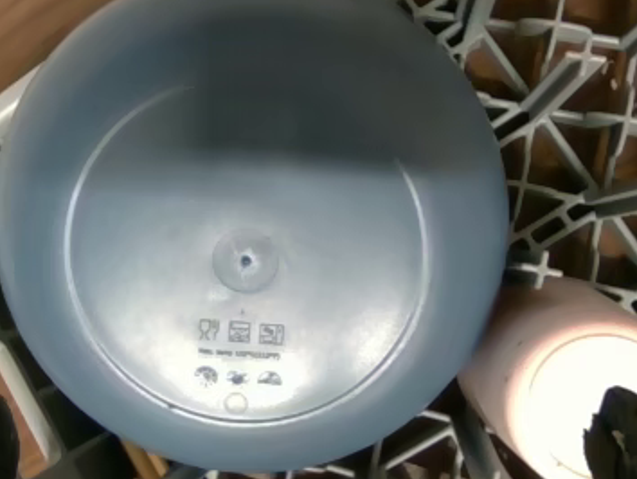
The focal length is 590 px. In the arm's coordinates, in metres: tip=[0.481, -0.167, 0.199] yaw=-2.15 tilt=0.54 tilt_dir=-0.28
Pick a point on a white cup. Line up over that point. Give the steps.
White cup: at (569, 348)
Where the gripper would land: (349, 358)
Offset right in the image ≈ 0.068 m
Offset up in the image ≈ 0.005 m
Image right, in the arm's axes = (cos(yaw), sin(yaw)) = (cos(-2.15), sin(-2.15)) = (-0.547, -0.837)
Image up, in the arm's axes = (-sin(yaw), cos(yaw)) = (0.837, -0.547)
Move = offset right × image right + offset up × image up = 0.068 × (-0.547, -0.837) + 0.005 × (0.837, -0.547) = (-0.033, -0.060) m
Target = tip + move = (0.481, -0.167) + (-0.033, -0.060) = (0.448, -0.227) m
Length of the move = √((-0.033)² + (-0.060)²) = 0.068 m
Lined up already (within 0.02 m)? 0.068 ≥ 0.02, so no
